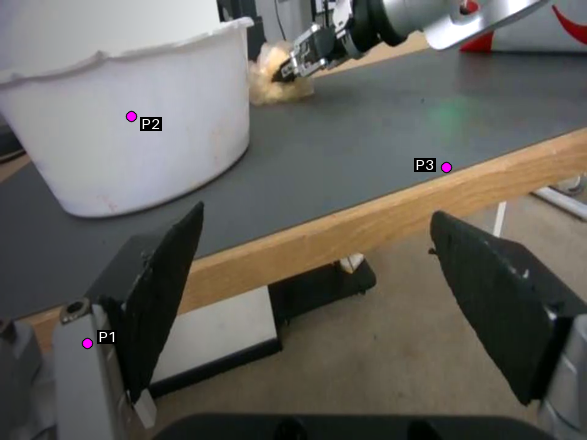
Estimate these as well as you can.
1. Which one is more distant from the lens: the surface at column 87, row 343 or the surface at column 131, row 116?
The surface at column 131, row 116 is the more distant one.
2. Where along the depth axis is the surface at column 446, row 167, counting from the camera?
I'd say 229 millimeters.
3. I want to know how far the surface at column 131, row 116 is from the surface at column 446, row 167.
Close to 232 millimeters.
